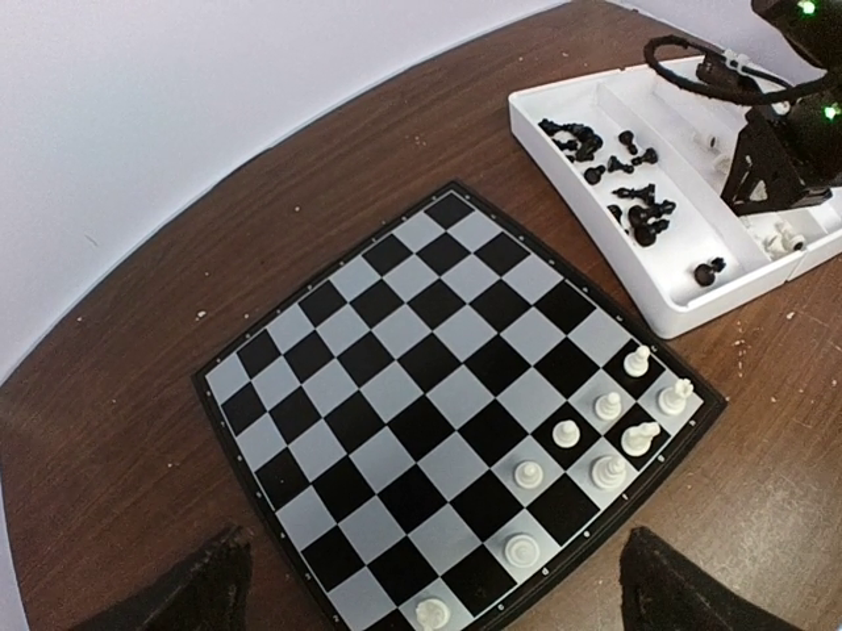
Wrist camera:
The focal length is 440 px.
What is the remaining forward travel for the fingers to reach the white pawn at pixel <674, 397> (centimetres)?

approximately 14.1 centimetres

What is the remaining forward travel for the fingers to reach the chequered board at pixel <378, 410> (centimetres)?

approximately 17.2 centimetres

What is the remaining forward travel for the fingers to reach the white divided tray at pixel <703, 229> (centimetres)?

approximately 26.2 centimetres

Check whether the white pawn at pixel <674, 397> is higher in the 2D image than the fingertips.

yes

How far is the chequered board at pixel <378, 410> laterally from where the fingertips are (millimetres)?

38 millimetres to the left

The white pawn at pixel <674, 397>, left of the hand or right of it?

right

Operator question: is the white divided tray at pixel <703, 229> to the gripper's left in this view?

no

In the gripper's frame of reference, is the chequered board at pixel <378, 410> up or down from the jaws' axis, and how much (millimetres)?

78 millimetres down

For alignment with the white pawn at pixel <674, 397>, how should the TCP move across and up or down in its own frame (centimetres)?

14.4 centimetres to the right, 5.1 centimetres down

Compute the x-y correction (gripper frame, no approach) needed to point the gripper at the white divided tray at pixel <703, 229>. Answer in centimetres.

22.1 centimetres to the right, 3.1 centimetres up

